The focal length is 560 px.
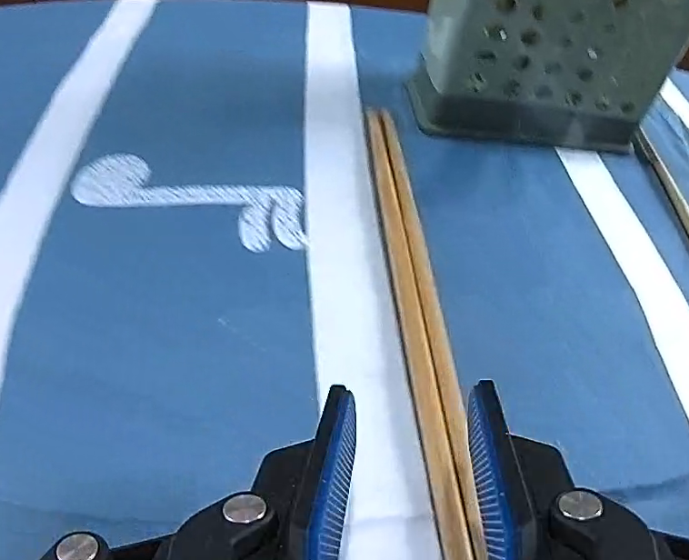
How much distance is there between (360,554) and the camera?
135 millimetres

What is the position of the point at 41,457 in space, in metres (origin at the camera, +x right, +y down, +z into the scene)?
(-0.087, 0.050, 0.138)

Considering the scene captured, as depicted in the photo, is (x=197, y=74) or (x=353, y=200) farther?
(x=197, y=74)

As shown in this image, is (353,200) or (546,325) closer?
(546,325)

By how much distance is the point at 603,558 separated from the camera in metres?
0.063

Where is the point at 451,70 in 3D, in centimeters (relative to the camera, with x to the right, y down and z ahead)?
(4.7, -9.4, 23.7)

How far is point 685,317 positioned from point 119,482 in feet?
0.716

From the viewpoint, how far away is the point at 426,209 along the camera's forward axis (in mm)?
225

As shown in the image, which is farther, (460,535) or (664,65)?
(664,65)

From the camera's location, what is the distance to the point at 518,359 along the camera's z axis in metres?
0.182

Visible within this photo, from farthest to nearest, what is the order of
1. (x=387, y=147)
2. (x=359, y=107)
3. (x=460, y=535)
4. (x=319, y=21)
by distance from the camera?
(x=319, y=21) → (x=359, y=107) → (x=387, y=147) → (x=460, y=535)

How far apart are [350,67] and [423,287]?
0.520 feet

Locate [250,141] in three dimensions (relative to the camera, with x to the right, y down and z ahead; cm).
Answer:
(-4.2, -6.0, 24.0)

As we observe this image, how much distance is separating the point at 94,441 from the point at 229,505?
0.273ft

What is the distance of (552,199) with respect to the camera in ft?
0.796

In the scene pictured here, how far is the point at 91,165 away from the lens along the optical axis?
217 mm

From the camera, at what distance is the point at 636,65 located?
0.236m

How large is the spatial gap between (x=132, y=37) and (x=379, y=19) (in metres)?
0.160

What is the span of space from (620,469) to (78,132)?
0.257 meters

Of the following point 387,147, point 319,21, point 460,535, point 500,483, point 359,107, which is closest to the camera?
point 500,483

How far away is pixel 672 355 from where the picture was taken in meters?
0.189

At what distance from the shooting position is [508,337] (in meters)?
0.187

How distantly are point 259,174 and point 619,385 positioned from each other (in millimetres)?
162
